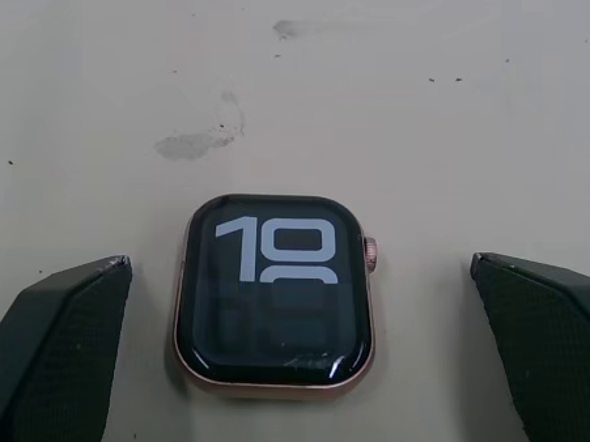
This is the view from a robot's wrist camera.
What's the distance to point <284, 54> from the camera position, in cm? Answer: 14.0
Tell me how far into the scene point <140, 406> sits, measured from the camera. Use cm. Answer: 8.7
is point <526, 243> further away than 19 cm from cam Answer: No
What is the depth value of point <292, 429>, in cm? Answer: 8.9
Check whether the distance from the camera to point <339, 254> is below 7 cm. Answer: No
